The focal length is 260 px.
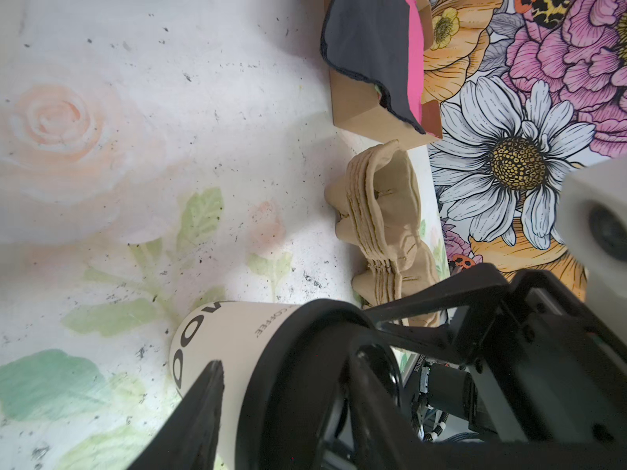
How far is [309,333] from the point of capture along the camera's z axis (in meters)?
0.11

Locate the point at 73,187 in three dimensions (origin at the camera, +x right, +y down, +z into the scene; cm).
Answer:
(-12.7, -2.4, 12.7)

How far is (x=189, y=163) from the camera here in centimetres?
17.5

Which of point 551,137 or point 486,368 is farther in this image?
point 551,137

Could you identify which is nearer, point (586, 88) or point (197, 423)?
point (197, 423)

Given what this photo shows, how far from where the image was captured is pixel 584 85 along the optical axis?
0.49 metres

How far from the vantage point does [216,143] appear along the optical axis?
0.628 ft

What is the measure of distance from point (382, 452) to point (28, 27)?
8.61 inches

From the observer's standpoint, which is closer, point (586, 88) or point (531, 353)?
point (531, 353)

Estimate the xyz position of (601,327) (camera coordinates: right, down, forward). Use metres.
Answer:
(0.123, 0.037, 0.127)

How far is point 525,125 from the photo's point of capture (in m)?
0.55

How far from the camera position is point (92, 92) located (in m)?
0.13

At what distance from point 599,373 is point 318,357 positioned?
0.358 feet

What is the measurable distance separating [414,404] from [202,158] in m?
0.45

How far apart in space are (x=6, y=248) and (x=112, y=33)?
0.12 m

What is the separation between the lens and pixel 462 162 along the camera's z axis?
63.5cm

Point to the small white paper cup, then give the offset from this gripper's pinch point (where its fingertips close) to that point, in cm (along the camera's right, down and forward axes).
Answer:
(228,337), offset (-3.2, -0.2, 2.9)

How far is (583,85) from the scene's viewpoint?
48.8cm
